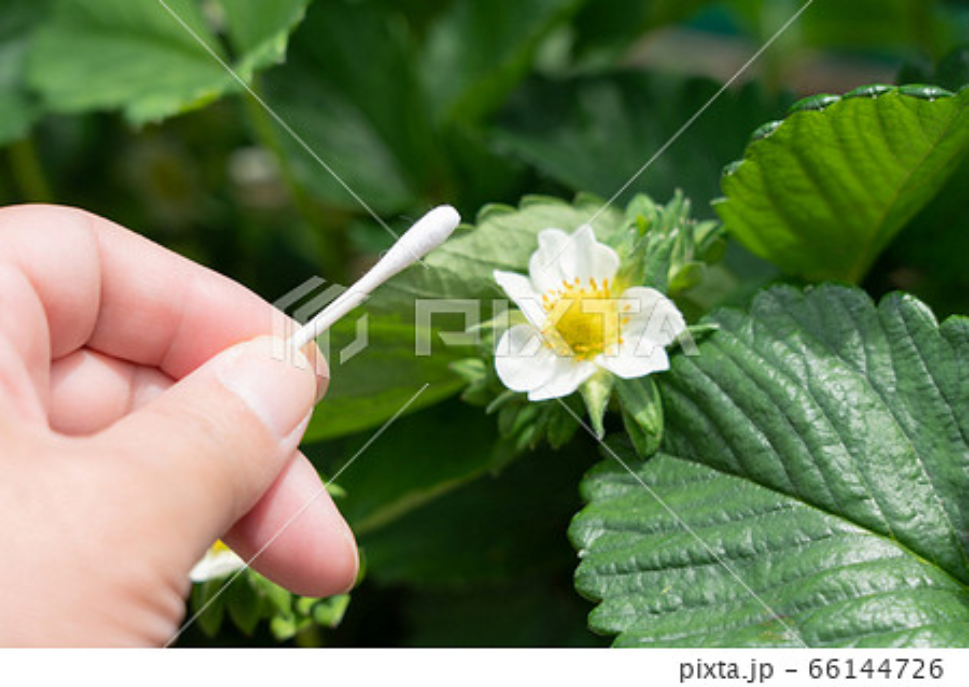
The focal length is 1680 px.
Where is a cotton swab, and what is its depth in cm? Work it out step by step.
Pixel: (384, 270)
Opposite edges: (291, 347), (455, 209)
Apparent span = sqrt((455 - 291)^2 + (347 - 209)^2) = 214 px
True span: about 3.3 cm
Depth = focal length * true span / apparent span = 1680 * 3.3 / 214 = 25.9 cm
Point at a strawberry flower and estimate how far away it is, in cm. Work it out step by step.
Pixel: (580, 319)
Opposite edges: (504, 332), (681, 315)
Apparent span = sqrt((681 - 504)^2 + (332 - 315)^2) = 178 px
True span: about 2.9 cm
Depth = focal length * true span / apparent span = 1680 * 2.9 / 178 = 27.4 cm
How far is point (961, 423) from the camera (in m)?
0.264
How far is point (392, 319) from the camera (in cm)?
29.1
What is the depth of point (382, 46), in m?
0.387
